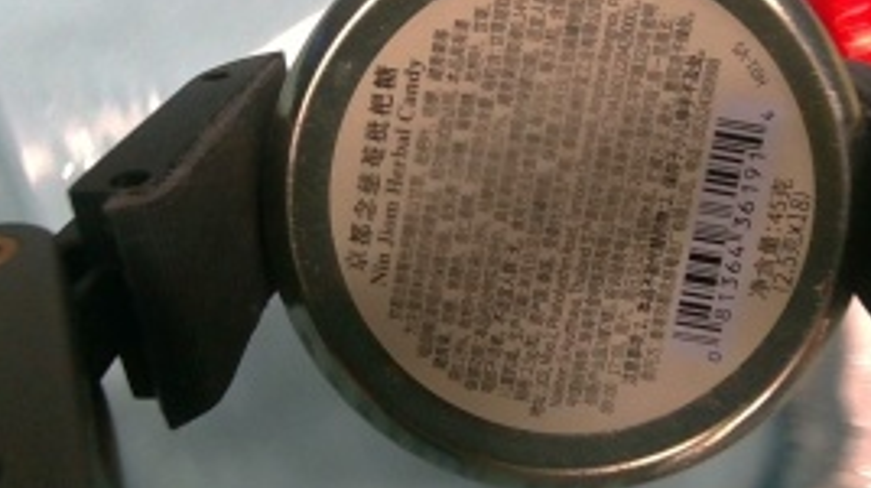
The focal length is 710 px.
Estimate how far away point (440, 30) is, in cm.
7.0
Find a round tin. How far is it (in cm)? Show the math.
Position in the image: (567, 108)
Edge pixels: (285, 171), (846, 211)
Span in pixels = sqrt((846 - 285)**2 + (211 - 171)**2) = 562 px
Real span ~ 5.9 cm
Depth = focal length * real span / span in pixels = 710 * 5.9 / 562 = 7.5 cm
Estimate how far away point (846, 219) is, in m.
0.075
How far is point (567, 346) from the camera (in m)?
0.075
